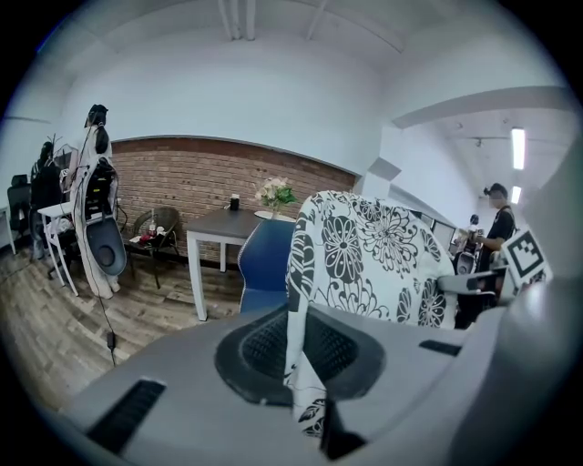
Q: Compute the depth of the blue chair at column 266, row 264 in camera coordinates.
a) 28.4 inches
b) 44.9 inches
A: a) 28.4 inches
Q: I'd like the distance from the camera to point column 373, row 174.
a) 27.5 inches
b) 55.2 inches
A: b) 55.2 inches
Q: Please verify whether the lens is less than 3 inches from point column 403, row 262.
a) No
b) Yes
A: a) No
Q: I want the one farther from the camera, point column 208, row 255 or point column 240, row 295.
a) point column 208, row 255
b) point column 240, row 295
A: a) point column 208, row 255
Q: Which one is deeper in the image, point column 271, row 283 or point column 187, row 147?
a) point column 187, row 147
b) point column 271, row 283
A: a) point column 187, row 147
Q: What's the camera depth reading for point column 269, row 157?
a) 29.0 inches
b) 52.2 inches
A: b) 52.2 inches
Q: Tell me how far it is between point column 240, row 295 and the blue chair at column 266, row 264.
a) 32.1 inches
b) 58.8 inches
A: a) 32.1 inches
